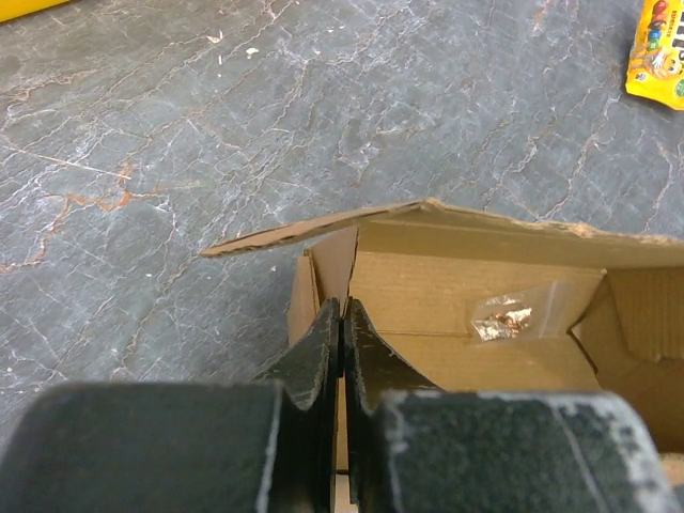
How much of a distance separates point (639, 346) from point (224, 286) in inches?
8.71

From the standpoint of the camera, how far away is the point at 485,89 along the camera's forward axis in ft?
1.074

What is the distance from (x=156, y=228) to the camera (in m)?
0.221

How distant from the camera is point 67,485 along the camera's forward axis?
0.096 ft

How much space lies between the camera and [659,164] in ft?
1.152

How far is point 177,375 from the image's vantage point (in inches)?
7.79

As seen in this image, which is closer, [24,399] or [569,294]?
[24,399]

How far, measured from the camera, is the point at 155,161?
0.234m

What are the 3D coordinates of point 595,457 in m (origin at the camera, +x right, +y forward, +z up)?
(0.018, 0.030, -0.015)

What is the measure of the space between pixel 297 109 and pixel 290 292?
0.406 ft

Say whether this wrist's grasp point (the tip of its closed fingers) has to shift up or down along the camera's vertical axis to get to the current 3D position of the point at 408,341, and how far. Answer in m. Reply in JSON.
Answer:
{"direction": "down", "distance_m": 0.029}

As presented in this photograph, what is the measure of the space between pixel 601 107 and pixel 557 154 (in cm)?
8.3

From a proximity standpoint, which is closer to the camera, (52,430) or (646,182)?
(52,430)

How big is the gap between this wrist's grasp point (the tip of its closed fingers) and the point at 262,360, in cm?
8.1

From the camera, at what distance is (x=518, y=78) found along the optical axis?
13.51 inches

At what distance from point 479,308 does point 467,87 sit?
0.181m

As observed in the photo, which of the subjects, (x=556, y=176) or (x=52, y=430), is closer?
(x=52, y=430)

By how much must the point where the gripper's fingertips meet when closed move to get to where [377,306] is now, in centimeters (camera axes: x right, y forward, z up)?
(1.9, 8.9, -0.8)

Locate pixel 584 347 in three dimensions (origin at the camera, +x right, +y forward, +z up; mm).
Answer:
(145, 257, -56)

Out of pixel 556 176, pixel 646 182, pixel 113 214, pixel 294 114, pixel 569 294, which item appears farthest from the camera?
pixel 646 182

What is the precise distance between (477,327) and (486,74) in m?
0.211

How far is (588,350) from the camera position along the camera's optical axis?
25.4cm

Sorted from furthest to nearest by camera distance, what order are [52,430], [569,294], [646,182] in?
1. [646,182]
2. [569,294]
3. [52,430]

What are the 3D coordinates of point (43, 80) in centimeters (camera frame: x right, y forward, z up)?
(-17.2, 23.4, 10.0)

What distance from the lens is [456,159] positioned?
0.293 m

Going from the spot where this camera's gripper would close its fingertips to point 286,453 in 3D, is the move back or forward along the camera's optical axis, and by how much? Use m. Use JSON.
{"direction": "back", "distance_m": 0.108}

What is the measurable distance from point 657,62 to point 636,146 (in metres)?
0.090
